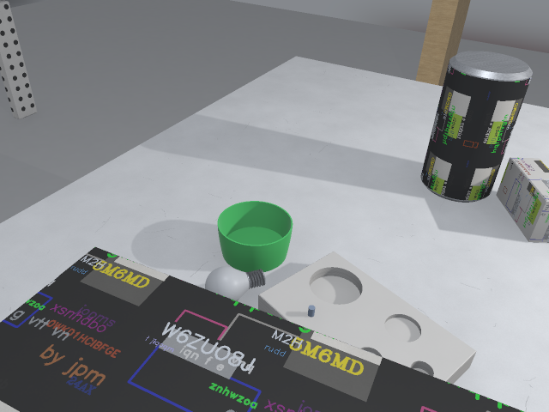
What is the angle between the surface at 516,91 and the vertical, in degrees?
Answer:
~0 deg
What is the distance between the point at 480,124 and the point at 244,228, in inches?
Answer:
~8.4 inches
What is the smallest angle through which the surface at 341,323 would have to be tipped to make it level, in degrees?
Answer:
~0 deg
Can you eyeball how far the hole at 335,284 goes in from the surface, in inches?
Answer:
~0.3 inches
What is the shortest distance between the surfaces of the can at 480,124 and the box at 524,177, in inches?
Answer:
~0.2 inches
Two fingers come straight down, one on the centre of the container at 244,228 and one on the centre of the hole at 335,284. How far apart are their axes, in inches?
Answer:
~3.0 inches
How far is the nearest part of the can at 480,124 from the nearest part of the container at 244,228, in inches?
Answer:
~6.2 inches
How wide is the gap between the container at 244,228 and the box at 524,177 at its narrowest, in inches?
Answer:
~7.8 inches
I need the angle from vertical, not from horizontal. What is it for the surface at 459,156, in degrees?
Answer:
~0 deg
